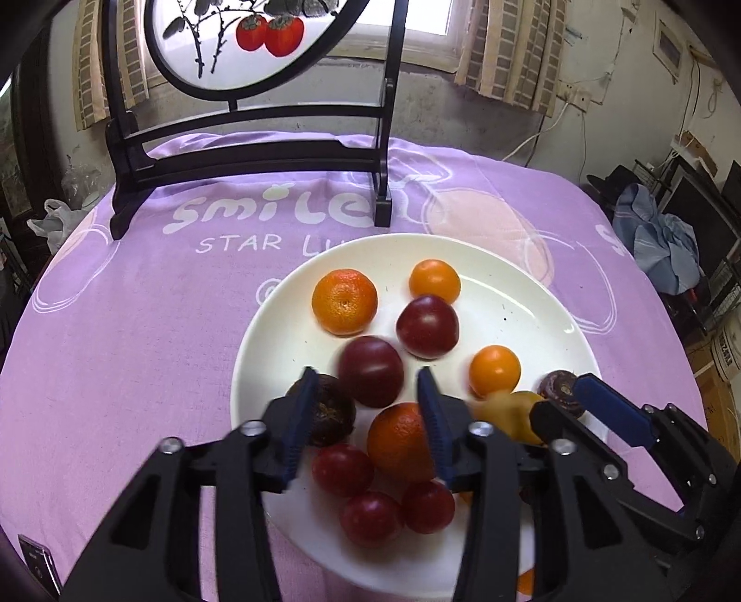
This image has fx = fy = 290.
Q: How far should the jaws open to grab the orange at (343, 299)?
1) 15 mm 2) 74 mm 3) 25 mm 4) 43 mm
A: 4
